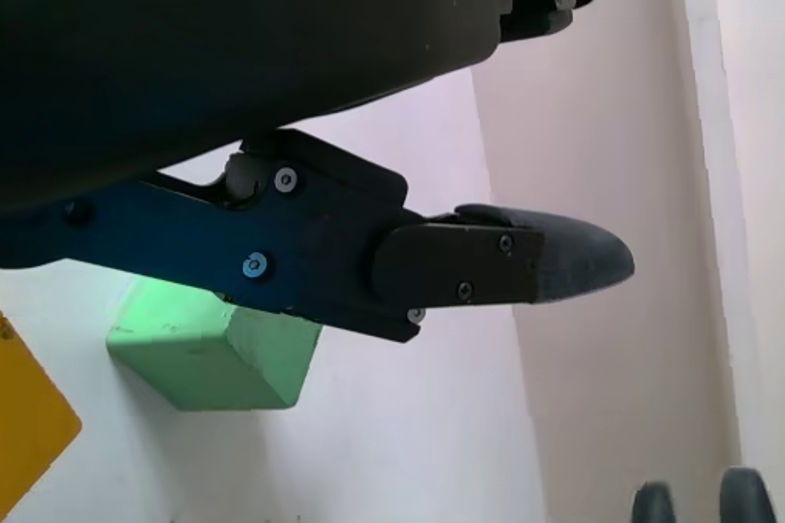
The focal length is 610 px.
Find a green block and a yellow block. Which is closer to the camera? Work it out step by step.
Green block: at (212, 355), depth ≈ 17.7 cm
Yellow block: at (13, 421), depth ≈ 11.5 cm
Depths: 11.5 < 17.7
Closer: yellow block
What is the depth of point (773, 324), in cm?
62.5
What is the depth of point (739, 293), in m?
0.505
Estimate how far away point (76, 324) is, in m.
0.180
